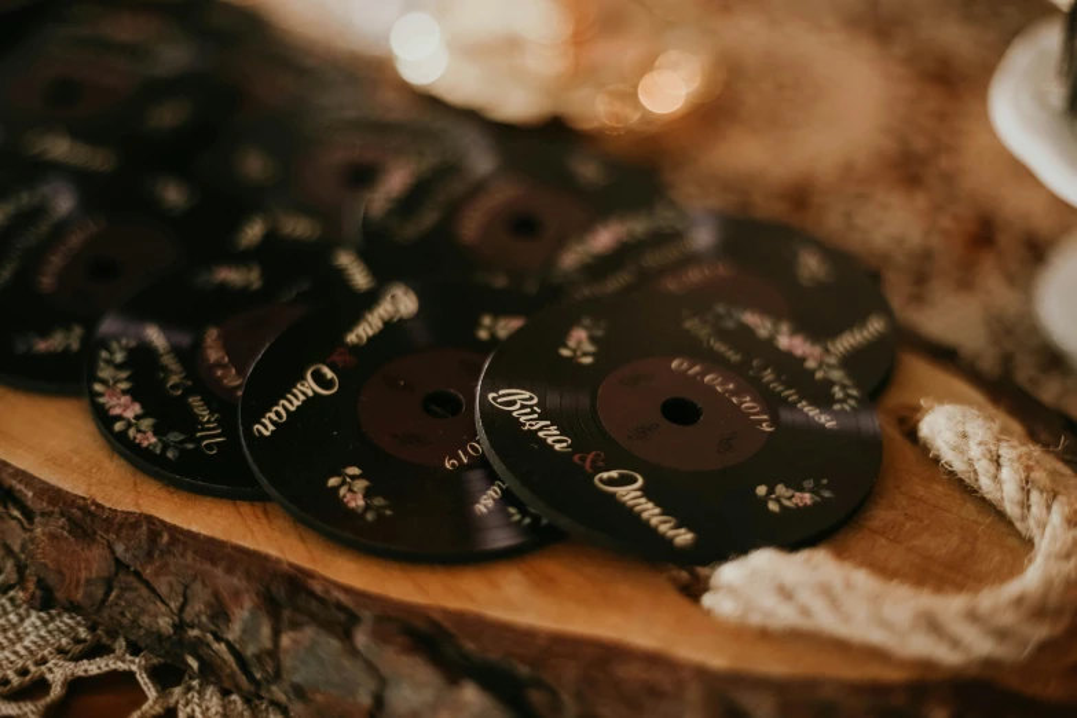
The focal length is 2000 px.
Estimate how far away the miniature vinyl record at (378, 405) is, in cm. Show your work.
Opposite edges: (253, 363), (557, 536)
Actual size ≈ 5.5 cm
Size in the image = √((557 - 253)² + (536 - 363)²) = 350 px
Depth = focal length · actual size / size in the image = 2000 · 5.5 / 350 = 31.4 cm
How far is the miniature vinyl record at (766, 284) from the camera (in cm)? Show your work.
Opposite edges: (674, 242), (896, 355)
Actual size ≈ 4.4 cm
Size in the image = √((896 - 674)² + (355 - 242)²) = 249 px
Depth = focal length · actual size / size in the image = 2000 · 4.4 / 249 = 35.3 cm
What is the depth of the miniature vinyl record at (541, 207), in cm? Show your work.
Opposite edges: (382, 198), (667, 229)
Actual size ≈ 5.4 cm
Size in the image = √((667 - 382)² + (229 - 198)²) = 287 px
Depth = focal length · actual size / size in the image = 2000 · 5.4 / 287 = 37.6 cm
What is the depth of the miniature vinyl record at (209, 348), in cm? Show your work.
Opposite edges: (101, 432), (374, 278)
Actual size ≈ 5.2 cm
Size in the image = √((374 - 101)² + (432 - 278)²) = 313 px
Depth = focal length · actual size / size in the image = 2000 · 5.2 / 313 = 33.2 cm
